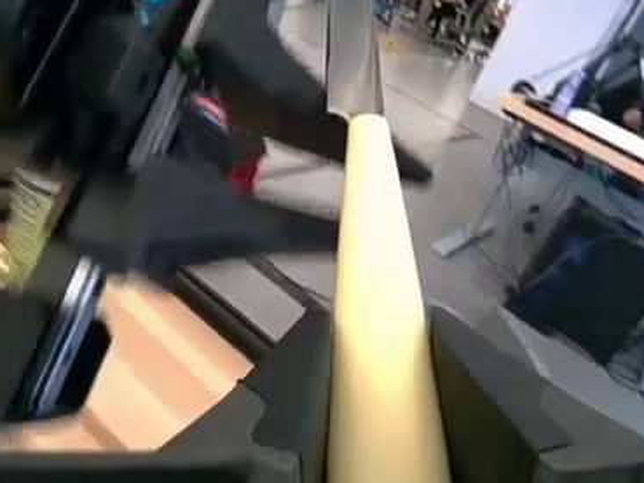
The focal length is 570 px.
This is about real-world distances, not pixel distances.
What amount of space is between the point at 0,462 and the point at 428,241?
2574 mm

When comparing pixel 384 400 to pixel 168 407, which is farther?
pixel 168 407

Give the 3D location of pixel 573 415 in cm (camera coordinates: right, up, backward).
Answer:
(3.0, -2.1, -6.7)

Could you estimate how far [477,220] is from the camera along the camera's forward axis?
282.3 cm

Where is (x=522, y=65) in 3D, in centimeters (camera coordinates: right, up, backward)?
(160.5, 141.1, -451.6)

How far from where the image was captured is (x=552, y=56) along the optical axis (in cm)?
438.3

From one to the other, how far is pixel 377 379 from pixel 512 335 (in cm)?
223.0

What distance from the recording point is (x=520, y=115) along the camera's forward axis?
2219 mm

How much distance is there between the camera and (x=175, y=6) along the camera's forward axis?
0.168 metres

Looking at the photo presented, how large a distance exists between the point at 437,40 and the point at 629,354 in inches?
137.34

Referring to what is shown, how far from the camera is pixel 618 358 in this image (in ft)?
7.610

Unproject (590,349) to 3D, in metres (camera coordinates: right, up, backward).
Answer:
(1.085, -0.436, -2.279)

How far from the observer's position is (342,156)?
189 mm

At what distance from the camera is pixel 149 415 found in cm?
42.0

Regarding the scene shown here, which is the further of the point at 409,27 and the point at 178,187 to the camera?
the point at 409,27

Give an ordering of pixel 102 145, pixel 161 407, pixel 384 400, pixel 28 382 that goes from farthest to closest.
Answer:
pixel 161 407, pixel 102 145, pixel 28 382, pixel 384 400

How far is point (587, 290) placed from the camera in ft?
7.304

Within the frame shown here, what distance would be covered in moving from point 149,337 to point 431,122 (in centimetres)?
391.7

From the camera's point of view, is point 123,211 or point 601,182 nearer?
point 123,211

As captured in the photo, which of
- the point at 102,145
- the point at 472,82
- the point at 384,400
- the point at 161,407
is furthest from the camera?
the point at 472,82

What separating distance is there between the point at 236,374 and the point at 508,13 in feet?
15.634

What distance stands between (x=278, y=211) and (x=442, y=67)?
16.874ft

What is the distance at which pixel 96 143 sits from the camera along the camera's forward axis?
16.0 centimetres
